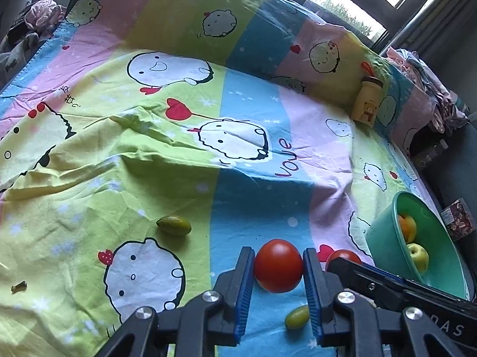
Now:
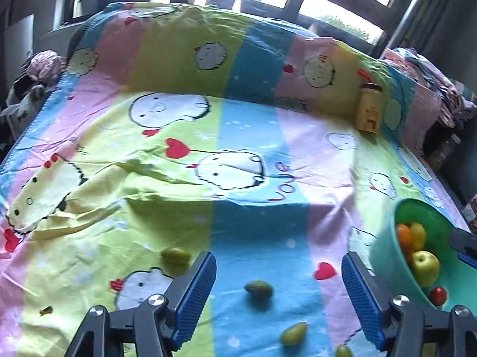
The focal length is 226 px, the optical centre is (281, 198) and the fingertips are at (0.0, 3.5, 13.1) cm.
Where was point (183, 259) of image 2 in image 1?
[182, 230]
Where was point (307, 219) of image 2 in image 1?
[310, 199]
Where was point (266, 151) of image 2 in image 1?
[269, 126]
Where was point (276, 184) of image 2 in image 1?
[280, 160]
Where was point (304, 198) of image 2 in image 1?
[309, 178]
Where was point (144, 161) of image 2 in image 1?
[142, 118]
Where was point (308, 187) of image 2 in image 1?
[310, 167]
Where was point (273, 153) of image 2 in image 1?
[276, 128]
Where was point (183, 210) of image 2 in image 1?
[185, 176]
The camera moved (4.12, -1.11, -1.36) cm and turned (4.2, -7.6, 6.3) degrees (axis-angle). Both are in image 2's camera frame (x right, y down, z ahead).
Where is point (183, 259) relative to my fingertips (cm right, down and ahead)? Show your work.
Same point in image 1: (182, 230)
Lens distortion: too large to triangulate
Estimated depth ≈ 20.7 cm
Right of the camera ≈ -10.0 cm
Down from the camera ≈ 6.2 cm
Offset = (right, down, depth) − fingertips = (-10.0, 6.2, 20.7) − (0.0, 3.5, 13.1) = (-10.0, 2.7, 7.6) cm
If I closed now, would that point be between the fingertips? no
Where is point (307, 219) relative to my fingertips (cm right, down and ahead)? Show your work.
Same point in image 1: (310, 199)
Lens distortion: small
Corrected for the turn = (310, 199) rotated by (-4.2, 7.6, -6.3) degrees = (342, 211)
Parallax in x = 342 − 307 = 35 px
Pixels from centre = 342 − 281 = 61 px
Depth = (focal length × move right − pixels from centre × move ahead) ÷ parallax = (226 × 4.12 − 61 × (-1.36)) ÷ 35 = (931.12 − (-82.96)) ÷ 35 = 1014.08 ÷ 35 = 29.0 cm
Right of the camera ≈ 3.2 cm
Down from the camera ≈ 2.8 cm
Offset = (right, down, depth) − fingertips = (3.2, 2.8, 29.0) − (0.0, 3.5, 13.1) = (3.2, -0.7, 15.9) cm
If I closed now, would that point be between the fingertips? no
